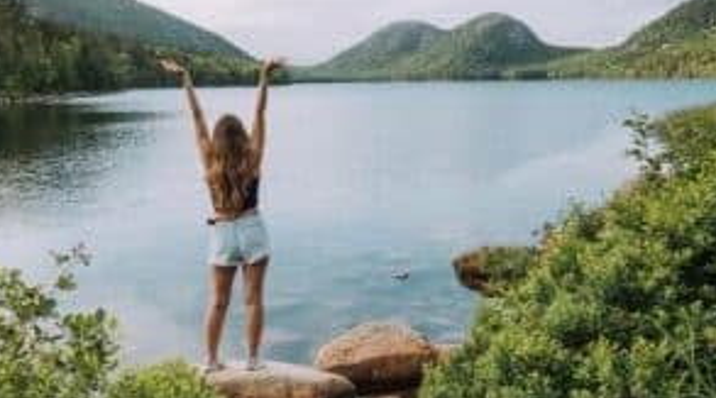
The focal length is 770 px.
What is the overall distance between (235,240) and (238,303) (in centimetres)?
782

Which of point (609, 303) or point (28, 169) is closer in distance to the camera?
point (609, 303)

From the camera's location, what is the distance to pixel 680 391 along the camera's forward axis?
4964mm

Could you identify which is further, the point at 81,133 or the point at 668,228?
the point at 81,133

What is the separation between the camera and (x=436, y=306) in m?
17.9

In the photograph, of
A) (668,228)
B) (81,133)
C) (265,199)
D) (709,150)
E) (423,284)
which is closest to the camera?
(668,228)

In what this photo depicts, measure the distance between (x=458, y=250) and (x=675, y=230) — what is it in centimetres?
1739

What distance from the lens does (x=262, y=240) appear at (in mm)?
9222

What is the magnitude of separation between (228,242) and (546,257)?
3.64 meters

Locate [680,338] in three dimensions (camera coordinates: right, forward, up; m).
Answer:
(2.04, 5.36, -0.90)

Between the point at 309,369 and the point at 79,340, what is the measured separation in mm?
5958

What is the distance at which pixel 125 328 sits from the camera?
15.4 m

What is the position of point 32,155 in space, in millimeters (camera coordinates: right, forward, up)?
(-20369, 45886, 2767)

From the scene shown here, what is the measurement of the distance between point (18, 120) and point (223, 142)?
75.1 meters

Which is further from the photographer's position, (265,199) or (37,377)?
(265,199)

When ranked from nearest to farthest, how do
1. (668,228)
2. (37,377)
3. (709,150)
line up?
(37,377) → (668,228) → (709,150)

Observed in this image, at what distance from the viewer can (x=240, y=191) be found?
8.89 metres

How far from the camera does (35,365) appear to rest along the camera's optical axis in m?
4.51

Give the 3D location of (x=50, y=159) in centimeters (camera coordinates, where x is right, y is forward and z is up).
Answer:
(-1831, 4367, 233)

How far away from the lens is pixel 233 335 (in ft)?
49.0

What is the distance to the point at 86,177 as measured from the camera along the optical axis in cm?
3750

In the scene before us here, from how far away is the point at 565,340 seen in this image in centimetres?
596

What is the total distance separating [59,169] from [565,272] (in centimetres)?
3724
